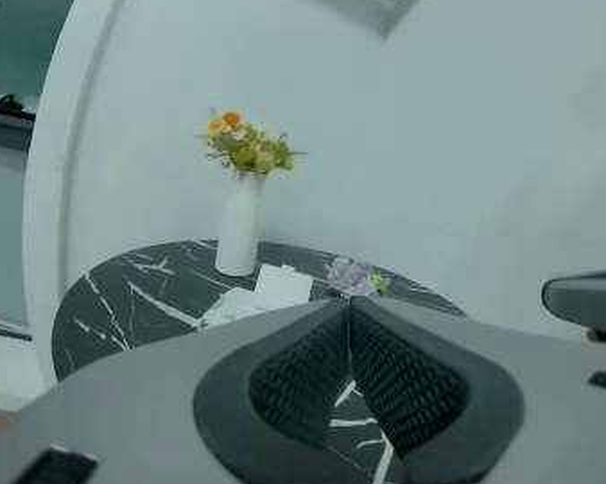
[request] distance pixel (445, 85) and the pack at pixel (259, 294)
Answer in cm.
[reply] 76.8 cm
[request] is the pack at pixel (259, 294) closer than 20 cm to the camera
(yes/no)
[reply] No
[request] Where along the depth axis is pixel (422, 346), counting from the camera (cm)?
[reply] 7.1 cm
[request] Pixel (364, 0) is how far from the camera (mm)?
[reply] 783 mm
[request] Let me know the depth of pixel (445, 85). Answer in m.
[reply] 0.647 m
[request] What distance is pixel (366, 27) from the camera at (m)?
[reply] 0.827 m
